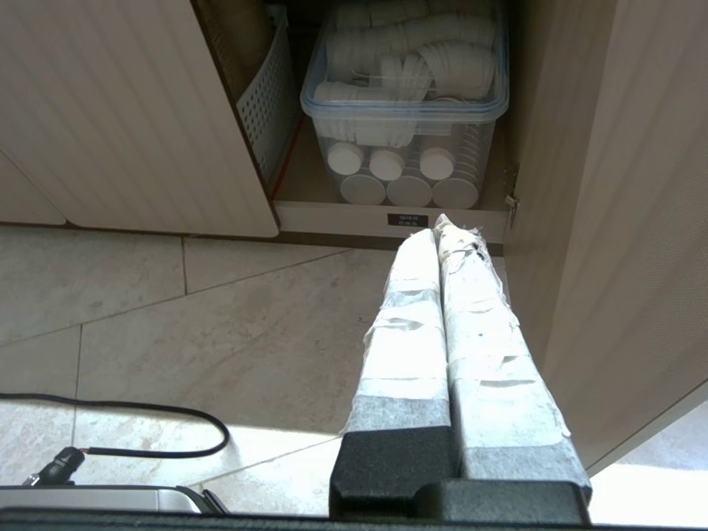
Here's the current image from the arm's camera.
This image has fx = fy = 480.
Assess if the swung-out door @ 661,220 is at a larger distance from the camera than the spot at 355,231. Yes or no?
No.
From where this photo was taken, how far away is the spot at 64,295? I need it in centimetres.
94.9 centimetres.
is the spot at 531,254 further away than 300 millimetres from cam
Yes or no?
Yes.
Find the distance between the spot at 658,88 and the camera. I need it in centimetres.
28.4 centimetres.
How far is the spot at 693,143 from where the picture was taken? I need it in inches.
9.7 inches.
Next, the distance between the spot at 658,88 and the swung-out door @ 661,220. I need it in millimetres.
85 millimetres.
